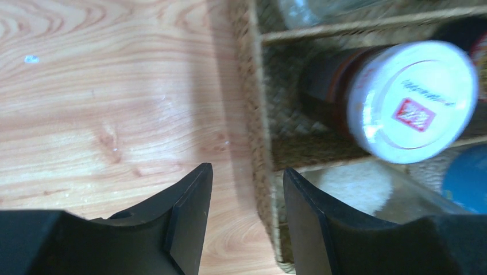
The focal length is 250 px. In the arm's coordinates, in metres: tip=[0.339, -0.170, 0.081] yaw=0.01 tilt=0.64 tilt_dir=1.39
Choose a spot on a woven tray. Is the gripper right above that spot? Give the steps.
Woven tray: pixel (293, 142)
Going straight down, the gripper lands at: (236, 141)
Offset right in the picture ≈ 0.047 m
Offset up in the picture ≈ 0.001 m
Picture right, in the arm's axes = (cos(yaw), sin(yaw)) = (cos(0.01), sin(0.01)) = (1.000, 0.010)
Picture up, in the arm's axes = (-sin(yaw), cos(yaw)) = (-0.010, 1.000)
Move = offset right × picture right + offset up × picture up = 0.047 × (1.000, 0.010) + 0.001 × (-0.010, 1.000) = (0.047, 0.001) m
Target = tip + move = (0.339, -0.170) + (0.047, 0.001) = (0.386, -0.169) m
Length of the move = √(0.047² + 0.001²) = 0.047 m
Lined up (within 0.02 m)? 0.047 ≥ 0.02, so no
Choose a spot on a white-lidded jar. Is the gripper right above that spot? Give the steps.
White-lidded jar: pixel (389, 94)
Going straight down, the gripper lands at: (236, 141)
Offset right in the picture ≈ 0.063 m
Offset up in the picture ≈ 0.048 m
Picture right, in the arm's axes = (cos(yaw), sin(yaw)) = (cos(0.01), sin(0.01)) = (1.000, 0.010)
Picture up, in the arm's axes = (-sin(yaw), cos(yaw)) = (-0.010, 1.000)
Move = offset right × picture right + offset up × picture up = 0.063 × (1.000, 0.010) + 0.048 × (-0.010, 1.000) = (0.063, 0.049) m
Target = tip + move = (0.339, -0.170) + (0.063, 0.049) = (0.402, -0.121) m
Length of the move = √(0.063² + 0.049²) = 0.080 m
Lined up (within 0.02 m)? 0.080 ≥ 0.02, so no
